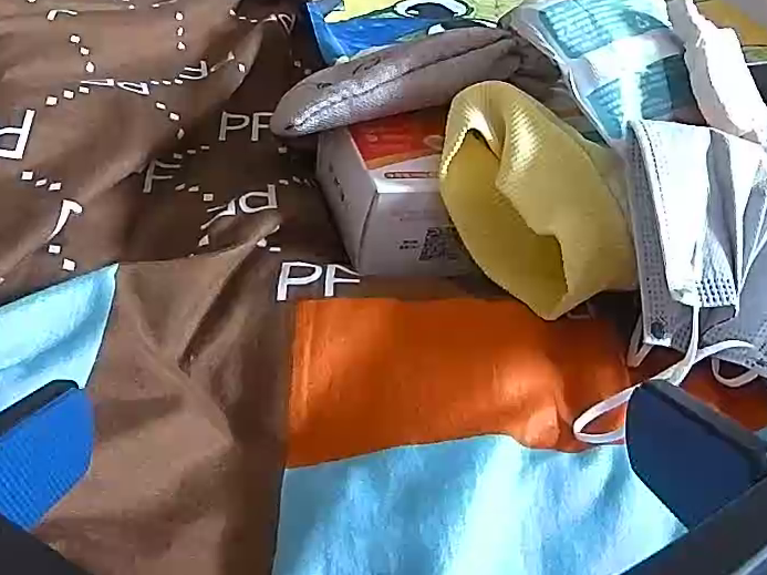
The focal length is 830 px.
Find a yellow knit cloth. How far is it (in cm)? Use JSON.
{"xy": [530, 197], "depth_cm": 30.2}
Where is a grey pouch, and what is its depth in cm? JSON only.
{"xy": [414, 72], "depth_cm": 34.4}
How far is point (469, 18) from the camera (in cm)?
56.6
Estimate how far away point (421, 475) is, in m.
0.227
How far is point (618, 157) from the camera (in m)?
0.312
